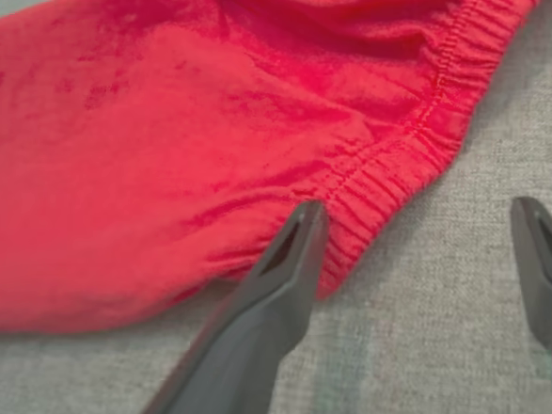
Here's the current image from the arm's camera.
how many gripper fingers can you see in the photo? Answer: there are two gripper fingers in view.
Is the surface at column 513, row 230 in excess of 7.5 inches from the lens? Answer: Nope.
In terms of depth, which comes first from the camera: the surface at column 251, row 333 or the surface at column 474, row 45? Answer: surface at column 251, row 333
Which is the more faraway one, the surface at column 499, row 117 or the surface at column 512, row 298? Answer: surface at column 499, row 117
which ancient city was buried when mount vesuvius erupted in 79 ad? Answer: pompeii
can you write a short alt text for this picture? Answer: a robot gripper reaching toward the gathered edge of a red garment on a grey woven surface.
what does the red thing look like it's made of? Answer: soft fabric
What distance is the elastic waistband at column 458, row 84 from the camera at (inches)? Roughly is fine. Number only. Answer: 5
